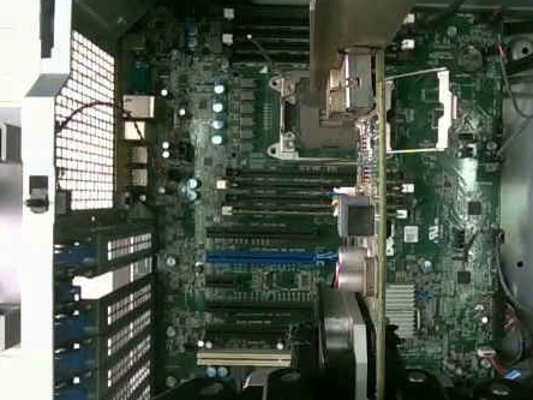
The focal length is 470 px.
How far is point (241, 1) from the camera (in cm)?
37.9
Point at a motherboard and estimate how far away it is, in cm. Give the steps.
Position in the image: (243, 168)
Endpoints: (140, 198), (498, 187)
Size in the image = √((498 − 140)² + (198 − 187)²) = 358 px
Physical size ≈ 29.4 cm
Depth = focal length × physical size / size in the image = 470 × 29.4 / 358 = 38.6 cm
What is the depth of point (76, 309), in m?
0.28
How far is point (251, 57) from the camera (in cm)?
38.7
